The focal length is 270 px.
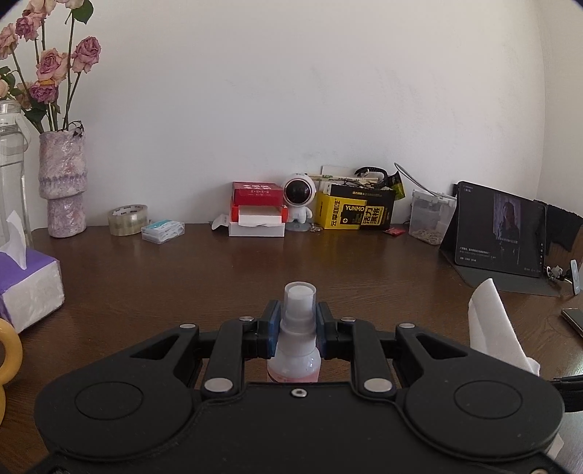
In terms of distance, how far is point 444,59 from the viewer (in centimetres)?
61.3

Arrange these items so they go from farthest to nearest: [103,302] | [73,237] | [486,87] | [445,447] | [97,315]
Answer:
[486,87] > [73,237] > [103,302] > [97,315] > [445,447]

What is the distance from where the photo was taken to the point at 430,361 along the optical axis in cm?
6.6

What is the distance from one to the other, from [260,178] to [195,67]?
0.306m

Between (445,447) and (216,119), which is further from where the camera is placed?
(216,119)

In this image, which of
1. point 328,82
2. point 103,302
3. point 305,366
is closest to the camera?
point 305,366

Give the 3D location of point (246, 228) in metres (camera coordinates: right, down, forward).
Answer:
(-0.101, -0.022, 0.523)

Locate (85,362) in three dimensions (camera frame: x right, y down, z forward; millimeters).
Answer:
(-198, 114, 176)

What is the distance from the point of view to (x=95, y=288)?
0.287m

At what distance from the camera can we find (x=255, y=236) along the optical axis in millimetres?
533

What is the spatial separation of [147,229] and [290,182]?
309 mm

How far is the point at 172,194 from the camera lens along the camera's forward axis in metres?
0.560

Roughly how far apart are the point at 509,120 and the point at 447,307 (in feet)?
3.119

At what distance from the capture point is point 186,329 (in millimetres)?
88

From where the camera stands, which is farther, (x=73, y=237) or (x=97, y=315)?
(x=73, y=237)

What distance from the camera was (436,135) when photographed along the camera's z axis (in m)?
0.697

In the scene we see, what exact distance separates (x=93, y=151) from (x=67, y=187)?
0.387ft

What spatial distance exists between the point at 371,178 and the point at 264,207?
0.286 m

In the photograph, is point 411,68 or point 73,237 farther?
point 411,68

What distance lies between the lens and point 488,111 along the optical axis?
719 millimetres

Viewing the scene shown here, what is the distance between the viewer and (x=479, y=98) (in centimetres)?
69.2

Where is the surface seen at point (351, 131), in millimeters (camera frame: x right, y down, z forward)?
(130, -269, 630)

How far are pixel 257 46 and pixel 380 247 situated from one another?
1.731 ft
